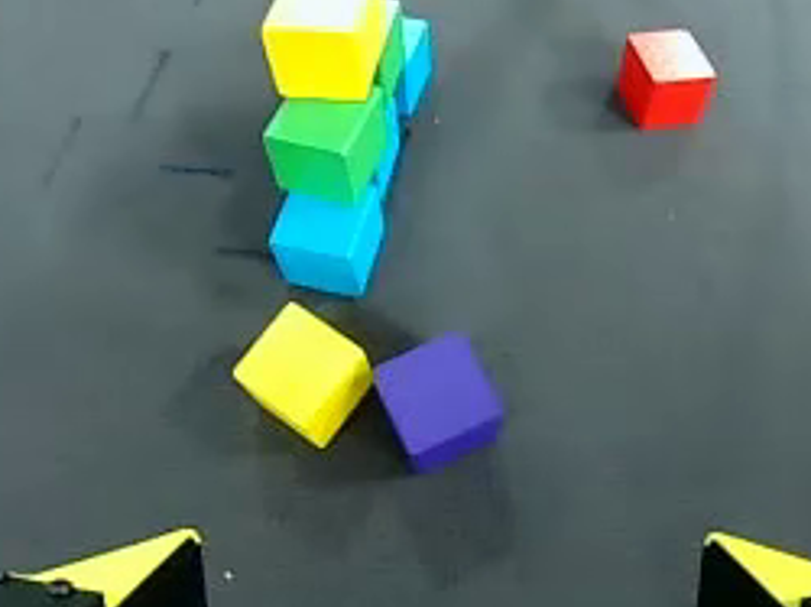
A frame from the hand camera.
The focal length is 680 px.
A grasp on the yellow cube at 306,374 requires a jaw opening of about 1.4 inches.
